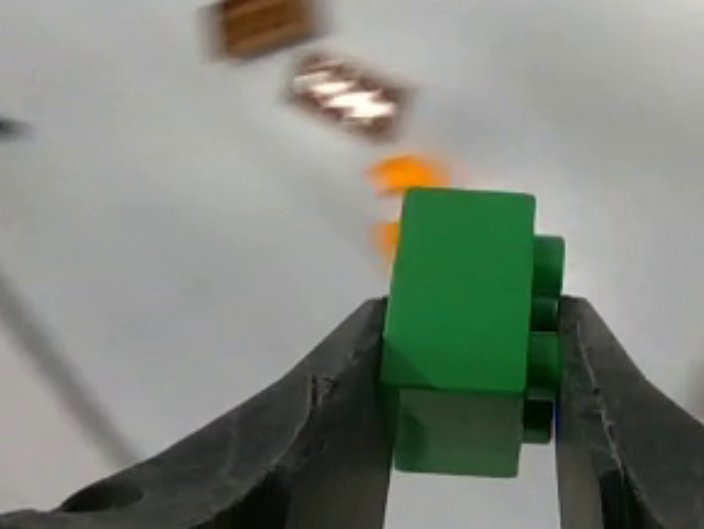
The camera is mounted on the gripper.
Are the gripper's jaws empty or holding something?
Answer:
Holding something
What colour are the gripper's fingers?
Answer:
The gripper's fingers are dark grey.
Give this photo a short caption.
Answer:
Gripper holding a green toy brick
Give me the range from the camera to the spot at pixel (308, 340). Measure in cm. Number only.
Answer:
54.6
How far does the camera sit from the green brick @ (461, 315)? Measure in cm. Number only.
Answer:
13.1
